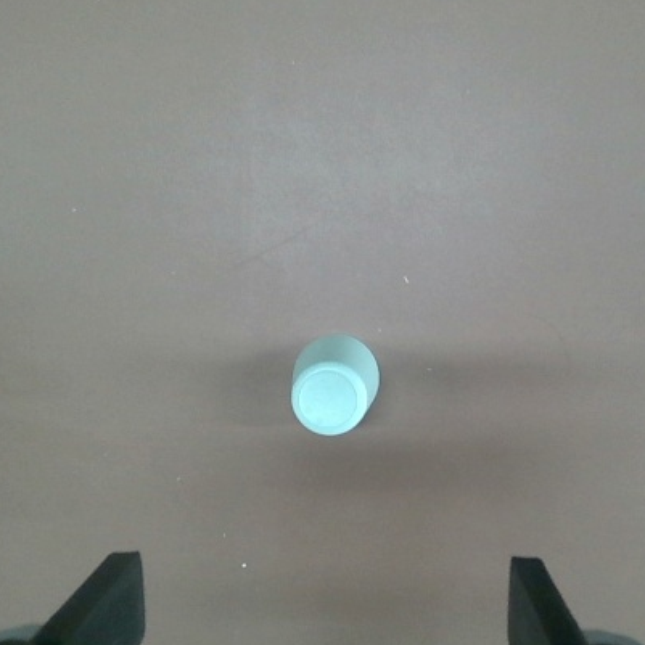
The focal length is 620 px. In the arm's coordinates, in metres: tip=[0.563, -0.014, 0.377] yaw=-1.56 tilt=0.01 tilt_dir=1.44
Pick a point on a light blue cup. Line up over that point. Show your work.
Light blue cup: pixel (335, 378)
Where the gripper would land: (361, 380)
Gap right in the picture ≈ -0.019 m
Gap up in the picture ≈ 0.002 m
Picture right, in the arm's axes = (cos(yaw), sin(yaw)) = (cos(-1.56), sin(-1.56)) = (0.011, -1.000)
Picture up, in the arm's axes = (-sin(yaw), cos(yaw)) = (1.000, 0.011)
Move = gap right × picture right + gap up × picture up = -0.019 × (0.011, -1.000) + 0.002 × (1.000, 0.011) = (0.002, 0.019) m
Goal = tip + move = (0.563, -0.014) + (0.002, 0.019) = (0.565, 0.005) m
Distance to move = √(0.002² + 0.019²) = 0.019 m
Lined up before the move (within 0.02 m)? 0.019 < 0.02, so yes
